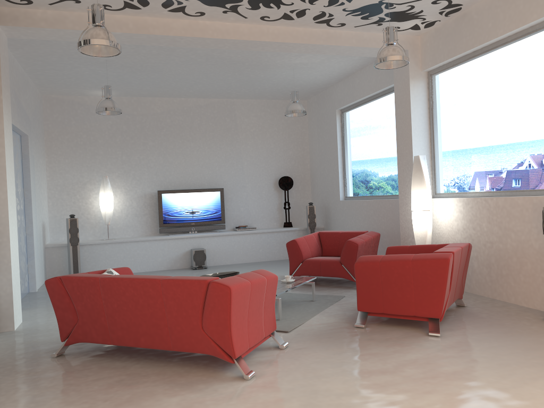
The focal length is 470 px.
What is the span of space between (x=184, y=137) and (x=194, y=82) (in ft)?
5.13

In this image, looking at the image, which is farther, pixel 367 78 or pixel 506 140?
pixel 367 78

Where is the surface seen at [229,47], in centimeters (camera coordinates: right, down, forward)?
(-55, -204, 614)

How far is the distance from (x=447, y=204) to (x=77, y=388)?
4901 mm

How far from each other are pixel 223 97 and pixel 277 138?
150 centimetres

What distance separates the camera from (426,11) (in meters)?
5.76

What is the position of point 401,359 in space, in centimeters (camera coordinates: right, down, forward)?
(101, 122, 367)

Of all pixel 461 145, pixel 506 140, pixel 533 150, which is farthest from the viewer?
pixel 461 145

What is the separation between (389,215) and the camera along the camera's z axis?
25.2ft

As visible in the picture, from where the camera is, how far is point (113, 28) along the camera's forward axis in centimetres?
543

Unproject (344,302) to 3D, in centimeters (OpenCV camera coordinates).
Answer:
(88, 120, 572)

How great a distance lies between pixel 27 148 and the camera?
7423 mm

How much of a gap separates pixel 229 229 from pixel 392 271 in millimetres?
6097

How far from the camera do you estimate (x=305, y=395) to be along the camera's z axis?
3.10 m

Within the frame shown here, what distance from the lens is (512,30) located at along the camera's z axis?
16.8ft

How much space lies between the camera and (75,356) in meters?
4.14

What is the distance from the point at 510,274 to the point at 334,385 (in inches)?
122

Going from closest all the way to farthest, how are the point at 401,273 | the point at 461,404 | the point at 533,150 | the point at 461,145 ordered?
the point at 461,404, the point at 401,273, the point at 533,150, the point at 461,145

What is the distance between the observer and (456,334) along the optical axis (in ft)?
14.0

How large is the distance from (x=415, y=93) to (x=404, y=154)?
34.2 inches

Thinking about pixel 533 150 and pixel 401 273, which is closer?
pixel 401 273

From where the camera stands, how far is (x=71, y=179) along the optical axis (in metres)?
9.26

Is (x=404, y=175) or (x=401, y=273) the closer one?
(x=401, y=273)
